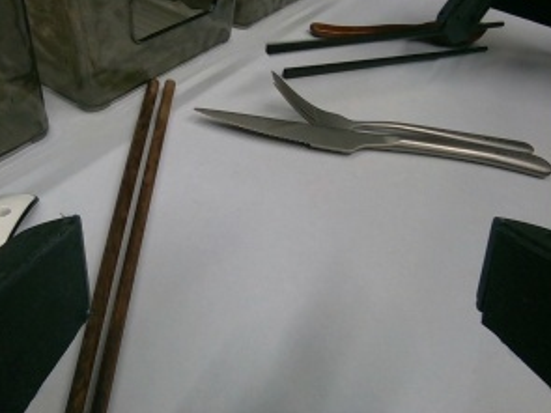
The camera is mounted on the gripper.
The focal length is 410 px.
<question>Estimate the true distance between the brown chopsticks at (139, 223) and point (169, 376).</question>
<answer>7.0 cm</answer>
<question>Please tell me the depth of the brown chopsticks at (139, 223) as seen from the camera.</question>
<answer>18.1 cm</answer>
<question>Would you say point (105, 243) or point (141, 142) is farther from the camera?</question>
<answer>Point (141, 142)</answer>
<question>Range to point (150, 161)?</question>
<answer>20.8 cm</answer>
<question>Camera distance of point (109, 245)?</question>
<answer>16.8 cm</answer>
